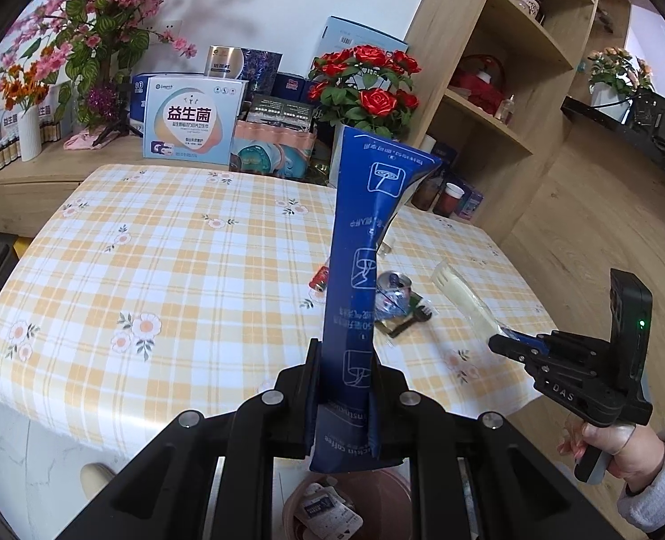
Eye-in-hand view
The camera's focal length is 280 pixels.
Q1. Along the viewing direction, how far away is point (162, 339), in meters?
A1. 0.261 meters.

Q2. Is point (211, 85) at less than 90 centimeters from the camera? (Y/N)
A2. Y.

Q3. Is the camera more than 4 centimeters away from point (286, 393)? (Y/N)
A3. Y.

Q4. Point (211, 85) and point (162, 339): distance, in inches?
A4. 23.6 inches.

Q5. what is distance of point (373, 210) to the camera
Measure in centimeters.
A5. 9.4 centimeters.

